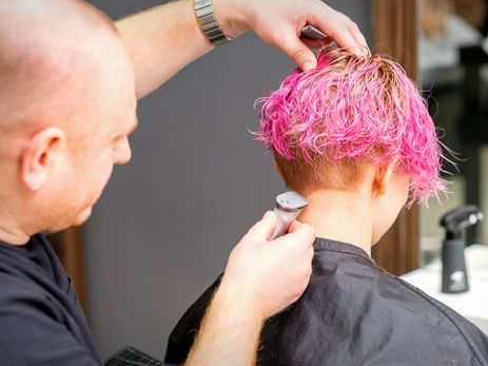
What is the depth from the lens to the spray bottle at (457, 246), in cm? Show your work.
Opposite edges: (461, 205), (461, 293)
Real span across the line of sight ≈ 25.0 cm
Span in the image = 293 - 205 = 88 px
Focal length ≈ 840 px
Depth = focal length * real span / span in the image = 840 * 25.0 / 88 = 238.6 cm
